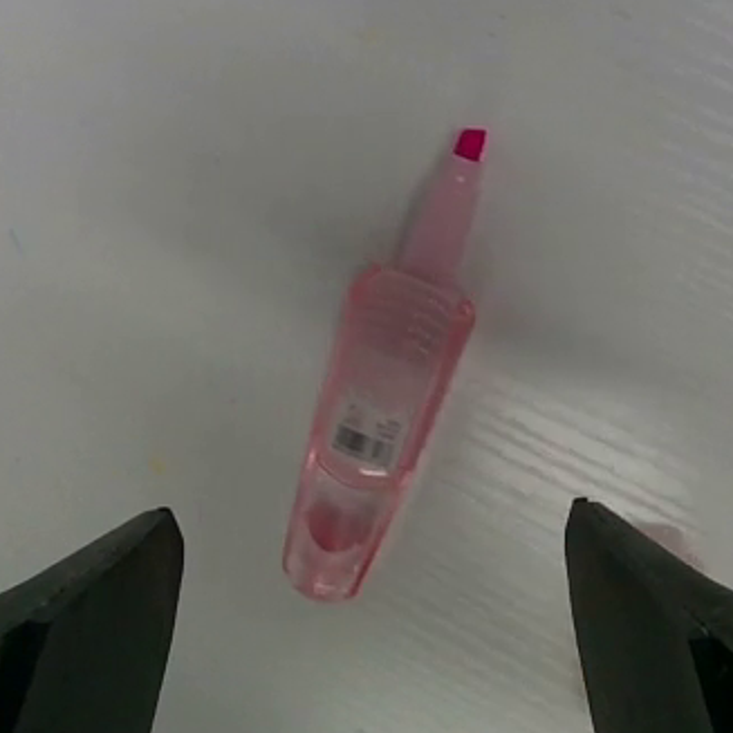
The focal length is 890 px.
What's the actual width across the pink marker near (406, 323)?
1.0 in
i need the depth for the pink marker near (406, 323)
7.3 in
